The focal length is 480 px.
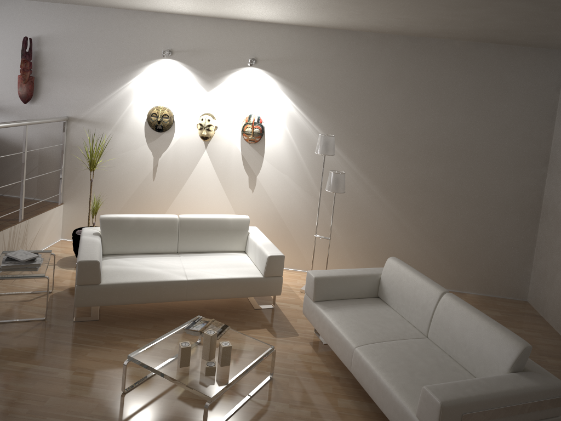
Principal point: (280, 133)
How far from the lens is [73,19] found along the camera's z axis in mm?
5565

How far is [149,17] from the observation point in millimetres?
5488

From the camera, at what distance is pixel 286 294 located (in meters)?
4.92

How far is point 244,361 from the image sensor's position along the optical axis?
322cm

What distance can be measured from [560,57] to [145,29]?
4583 millimetres

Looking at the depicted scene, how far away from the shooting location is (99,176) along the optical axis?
5707 mm

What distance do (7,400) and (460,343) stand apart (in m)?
2.91

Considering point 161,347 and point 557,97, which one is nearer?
point 161,347

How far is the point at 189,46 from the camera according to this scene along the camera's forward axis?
5.48m

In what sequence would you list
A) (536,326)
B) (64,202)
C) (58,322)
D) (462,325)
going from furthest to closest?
(64,202)
(536,326)
(58,322)
(462,325)

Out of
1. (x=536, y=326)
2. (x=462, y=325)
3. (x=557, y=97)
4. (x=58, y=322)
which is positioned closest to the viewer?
(x=462, y=325)

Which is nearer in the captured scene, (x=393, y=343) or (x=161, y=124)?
(x=393, y=343)

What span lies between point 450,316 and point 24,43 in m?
5.21

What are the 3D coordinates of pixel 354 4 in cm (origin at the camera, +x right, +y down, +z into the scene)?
(58, -101, 375)

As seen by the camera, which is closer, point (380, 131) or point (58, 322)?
point (58, 322)

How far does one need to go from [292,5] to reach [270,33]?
132cm

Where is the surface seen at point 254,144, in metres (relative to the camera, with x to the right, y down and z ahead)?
(-0.30, 0.12, 5.51)

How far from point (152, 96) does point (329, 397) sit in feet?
12.0

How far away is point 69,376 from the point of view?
3.27m

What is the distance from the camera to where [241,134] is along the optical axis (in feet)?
18.1

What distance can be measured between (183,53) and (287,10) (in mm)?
1630

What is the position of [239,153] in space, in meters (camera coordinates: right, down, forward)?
(-0.47, 0.23, 5.54)

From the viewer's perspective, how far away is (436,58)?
5.25 m
